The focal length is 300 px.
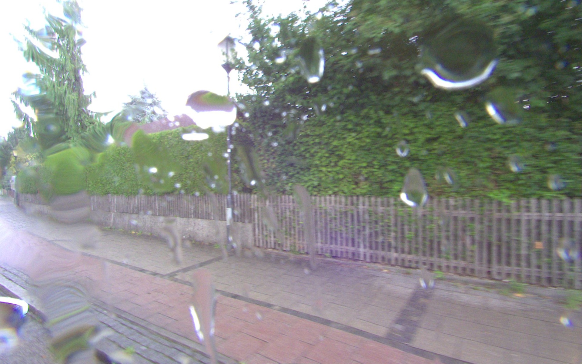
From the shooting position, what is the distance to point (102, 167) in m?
9.89

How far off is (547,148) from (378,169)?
2045 mm

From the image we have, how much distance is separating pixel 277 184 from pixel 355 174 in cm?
153

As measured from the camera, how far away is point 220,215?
21.4 feet

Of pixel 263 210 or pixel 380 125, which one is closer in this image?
pixel 380 125

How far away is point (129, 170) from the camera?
8.70m

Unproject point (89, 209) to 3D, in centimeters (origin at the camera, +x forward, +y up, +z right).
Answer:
(1061, -75, -718)

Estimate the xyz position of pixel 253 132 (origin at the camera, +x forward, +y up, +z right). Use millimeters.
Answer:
(7099, 1269, -901)

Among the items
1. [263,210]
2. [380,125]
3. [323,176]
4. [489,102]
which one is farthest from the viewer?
[263,210]

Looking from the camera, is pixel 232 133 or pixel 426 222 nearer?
pixel 426 222

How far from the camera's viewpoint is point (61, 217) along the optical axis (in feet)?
40.6

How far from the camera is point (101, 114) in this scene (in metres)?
17.9

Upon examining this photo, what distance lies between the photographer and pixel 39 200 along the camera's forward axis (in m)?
15.9

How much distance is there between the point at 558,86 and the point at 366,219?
2.87 meters

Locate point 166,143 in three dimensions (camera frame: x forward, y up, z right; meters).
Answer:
(7.47, 1.08, -3.13)

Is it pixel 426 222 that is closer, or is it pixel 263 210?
pixel 426 222

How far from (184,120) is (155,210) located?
6149mm

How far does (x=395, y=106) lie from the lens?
4.23 meters

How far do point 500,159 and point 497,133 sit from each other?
1.11 ft

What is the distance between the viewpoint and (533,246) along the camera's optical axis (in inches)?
139

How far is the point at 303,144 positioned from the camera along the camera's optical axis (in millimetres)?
5364

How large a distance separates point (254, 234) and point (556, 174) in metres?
4.63

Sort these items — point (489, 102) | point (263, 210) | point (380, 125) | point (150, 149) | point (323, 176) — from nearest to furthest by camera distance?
1. point (489, 102)
2. point (380, 125)
3. point (323, 176)
4. point (263, 210)
5. point (150, 149)
